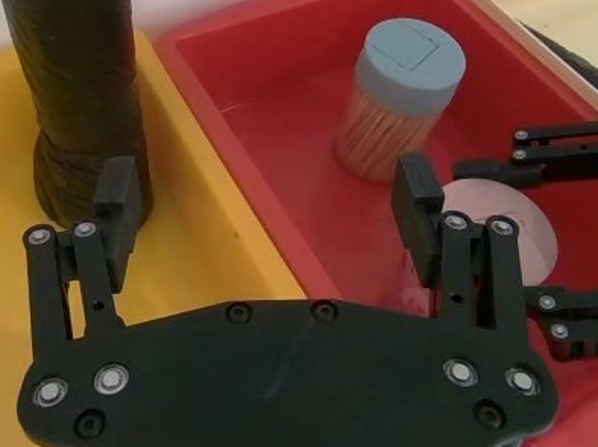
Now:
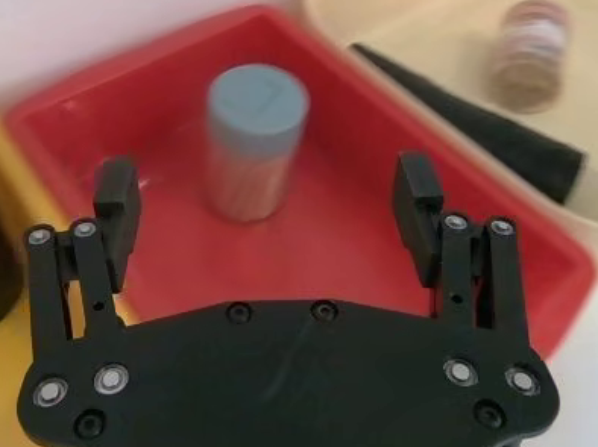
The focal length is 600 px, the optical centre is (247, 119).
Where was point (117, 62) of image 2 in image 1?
[268, 1]
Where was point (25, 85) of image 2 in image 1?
[178, 11]
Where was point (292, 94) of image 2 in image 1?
[449, 52]
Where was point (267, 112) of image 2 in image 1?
[424, 66]
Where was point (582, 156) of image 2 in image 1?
out of view
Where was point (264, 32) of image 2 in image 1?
out of view
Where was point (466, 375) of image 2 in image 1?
on the gripper
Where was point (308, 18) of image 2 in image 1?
out of view
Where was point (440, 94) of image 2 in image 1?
out of view
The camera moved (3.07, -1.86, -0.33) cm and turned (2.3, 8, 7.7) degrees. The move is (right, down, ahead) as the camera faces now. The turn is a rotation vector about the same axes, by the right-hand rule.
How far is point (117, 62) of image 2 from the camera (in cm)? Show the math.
Same point in image 1: (268, 1)
Lens distortion: small
Without the rotation = (268, 1) rotated by (-2.3, -8, -7.7) degrees = (170, 29)
Parallax in x = 170 - 117 = 53 px
Pixels from centre = 170 - 247 = -77 px
Depth = (focal length · move right - pixels from centre · move ahead) / parallax = (600 · 3.07 - (-77) · (-0.33)) / 53 = (1842 - 25.41) / 53 = 1816.59 / 53 = 34.3 cm
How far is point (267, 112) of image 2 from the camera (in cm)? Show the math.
Same point in image 1: (424, 66)
Lens distortion: small
Without the rotation = (424, 66) rotated by (-2.3, -8, -7.7) degrees = (329, 74)
Parallax in x = 329 - 267 = 62 px
Pixels from centre = 329 - 247 = 82 px
Depth = (focal length · move right - pixels from centre · move ahead) / parallax = (600 · 3.07 - 82 · (-0.33)) / 62 = (1842 - (-27.06)) / 62 = 1869.06 / 62 = 30.1 cm
